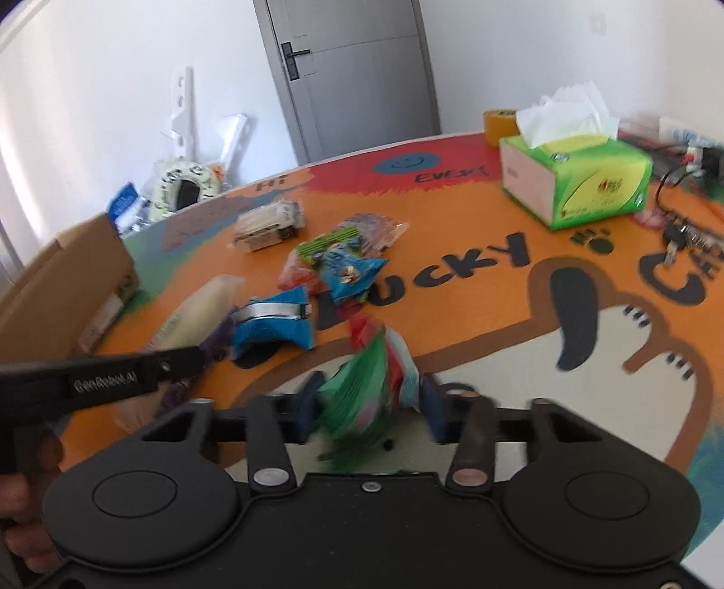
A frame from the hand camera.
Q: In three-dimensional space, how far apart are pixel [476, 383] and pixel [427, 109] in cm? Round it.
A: 200 centimeters
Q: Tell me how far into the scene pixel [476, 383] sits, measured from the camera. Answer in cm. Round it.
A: 17 centimeters
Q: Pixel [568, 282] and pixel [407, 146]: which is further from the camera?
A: pixel [407, 146]
